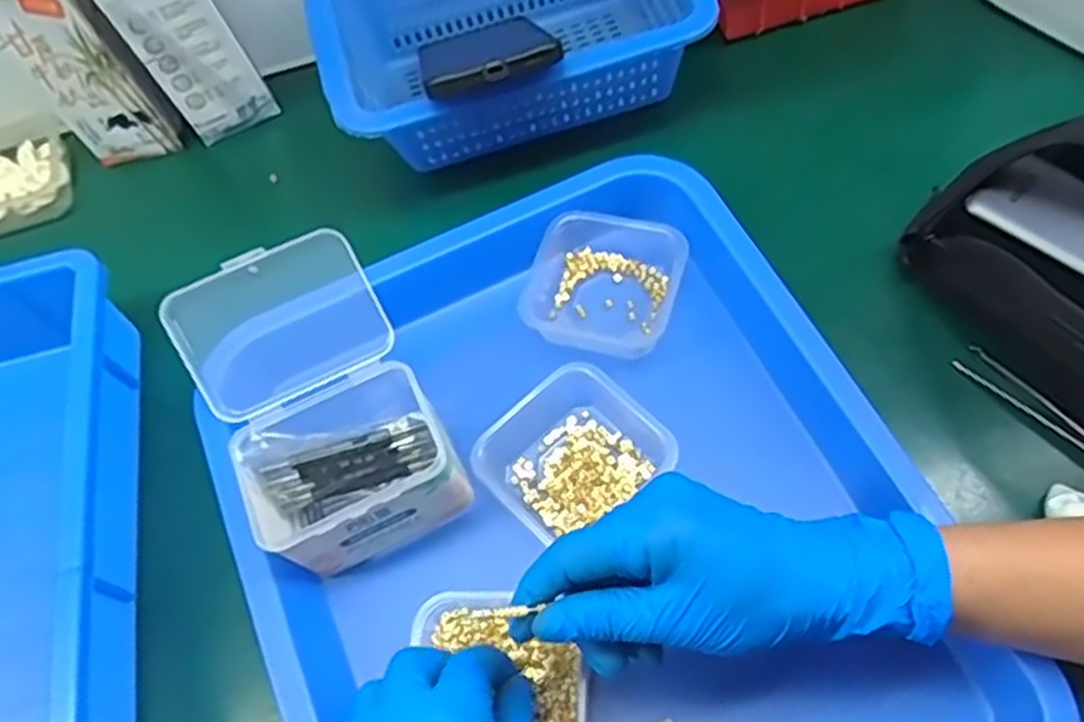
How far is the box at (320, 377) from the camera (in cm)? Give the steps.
Opposite edges: (245, 253), (387, 554)
Actual size ≈ 16.3 cm
Size in pixels = sqrt((387 - 245)^2 + (554 - 253)^2) = 333 px
Focal length ≈ 820 px
Depth = focal length * actual size / size in pixels = 820 * 16.3 / 333 = 40.1 cm
